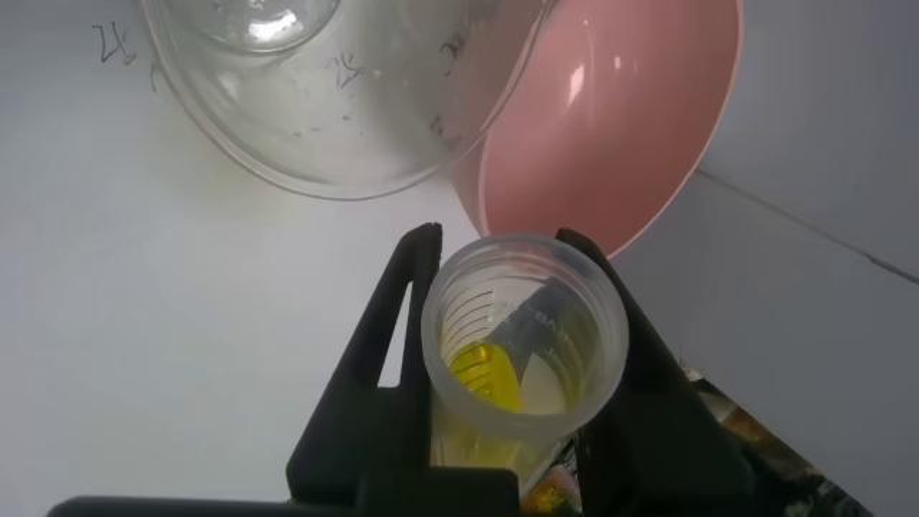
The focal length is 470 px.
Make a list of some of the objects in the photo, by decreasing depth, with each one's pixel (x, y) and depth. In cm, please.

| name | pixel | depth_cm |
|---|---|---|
| pink bowl | [615, 105] | 25.4 |
| clear glass bowl | [345, 99] | 20.2 |

